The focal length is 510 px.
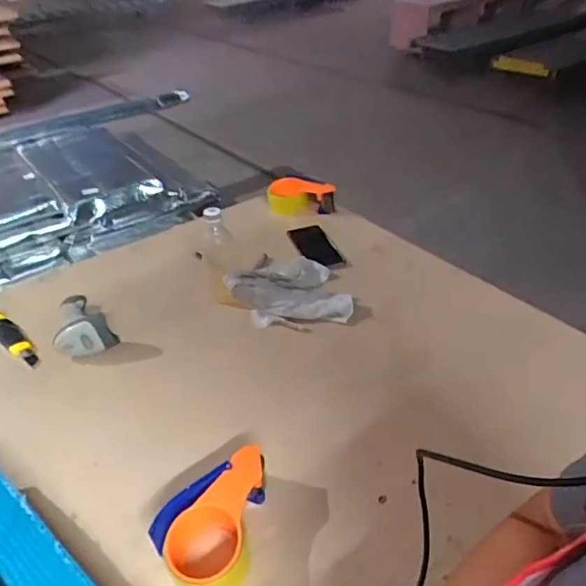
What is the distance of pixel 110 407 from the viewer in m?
0.749

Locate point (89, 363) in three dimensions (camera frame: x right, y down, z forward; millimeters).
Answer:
(-329, 115, 829)

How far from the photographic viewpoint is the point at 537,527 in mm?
395

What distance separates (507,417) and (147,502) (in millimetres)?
481

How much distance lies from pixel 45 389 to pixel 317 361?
423 mm

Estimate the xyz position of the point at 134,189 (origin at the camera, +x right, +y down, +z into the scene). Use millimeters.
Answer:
(-647, -424, 2091)

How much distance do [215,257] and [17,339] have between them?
392mm

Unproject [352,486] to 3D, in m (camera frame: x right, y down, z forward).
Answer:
(0.073, 0.240, 0.635)

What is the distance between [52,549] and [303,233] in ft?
2.529

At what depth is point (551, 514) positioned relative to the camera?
15.34 inches

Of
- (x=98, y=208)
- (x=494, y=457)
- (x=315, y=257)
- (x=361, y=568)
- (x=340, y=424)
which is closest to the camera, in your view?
(x=361, y=568)

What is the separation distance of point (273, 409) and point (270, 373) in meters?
0.071

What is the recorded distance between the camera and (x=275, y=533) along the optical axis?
590 mm

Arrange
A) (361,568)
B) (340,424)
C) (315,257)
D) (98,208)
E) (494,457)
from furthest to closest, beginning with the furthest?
(98,208) → (315,257) → (340,424) → (494,457) → (361,568)

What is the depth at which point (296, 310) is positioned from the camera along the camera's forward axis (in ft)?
2.926

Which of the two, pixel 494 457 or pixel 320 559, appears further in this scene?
pixel 494 457

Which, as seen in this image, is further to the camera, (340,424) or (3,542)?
(340,424)

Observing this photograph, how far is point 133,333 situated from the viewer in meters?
0.885

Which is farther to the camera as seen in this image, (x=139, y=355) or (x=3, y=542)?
(x=139, y=355)

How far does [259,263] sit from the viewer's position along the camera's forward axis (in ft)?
3.484

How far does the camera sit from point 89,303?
961mm

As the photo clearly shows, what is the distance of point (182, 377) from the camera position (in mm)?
799

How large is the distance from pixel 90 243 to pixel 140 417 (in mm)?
1593
